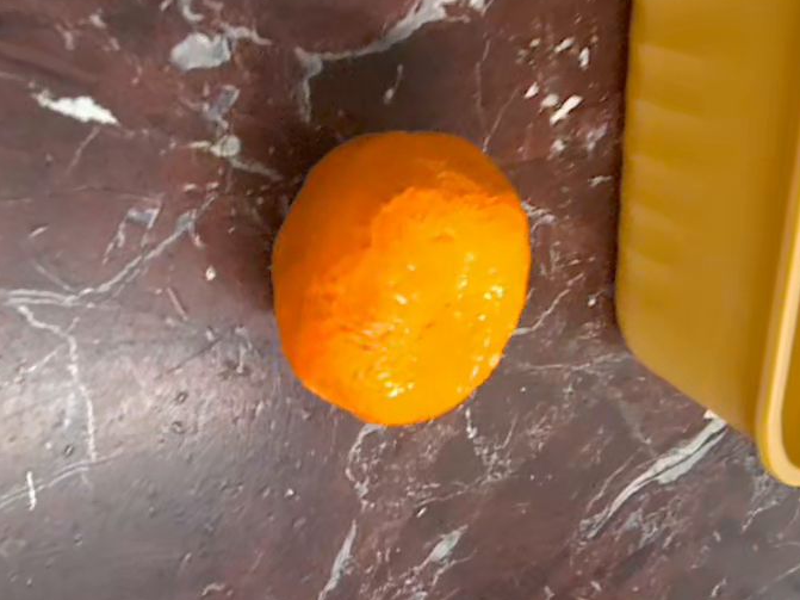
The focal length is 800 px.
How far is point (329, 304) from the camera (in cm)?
16.0
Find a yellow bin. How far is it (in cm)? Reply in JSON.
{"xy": [793, 285], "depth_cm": 20.1}
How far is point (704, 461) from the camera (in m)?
0.36
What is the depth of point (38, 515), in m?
0.18
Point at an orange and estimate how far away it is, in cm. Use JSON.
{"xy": [404, 235], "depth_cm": 15.8}
